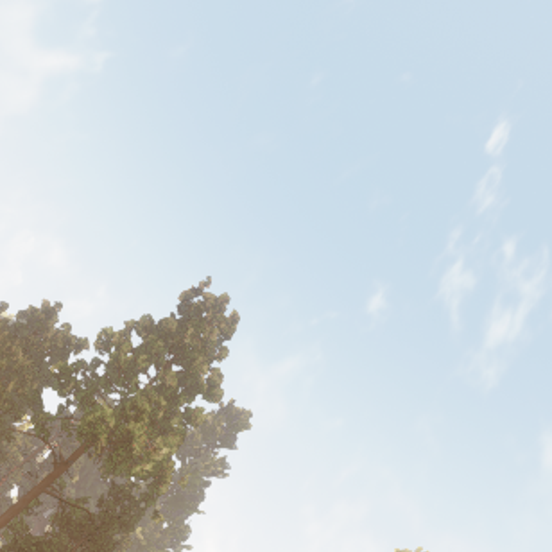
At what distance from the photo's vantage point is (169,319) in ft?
219

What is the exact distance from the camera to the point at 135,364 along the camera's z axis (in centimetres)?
6161

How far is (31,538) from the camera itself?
57644mm

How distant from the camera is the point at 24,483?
73.8 m

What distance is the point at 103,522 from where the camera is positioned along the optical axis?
5966 centimetres

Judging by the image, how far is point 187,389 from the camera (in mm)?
71218

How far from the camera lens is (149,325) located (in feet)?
226

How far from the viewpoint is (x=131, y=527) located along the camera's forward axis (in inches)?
2464

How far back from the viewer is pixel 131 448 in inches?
2376

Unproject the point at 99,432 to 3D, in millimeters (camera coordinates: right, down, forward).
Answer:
(-16954, 14832, 54774)
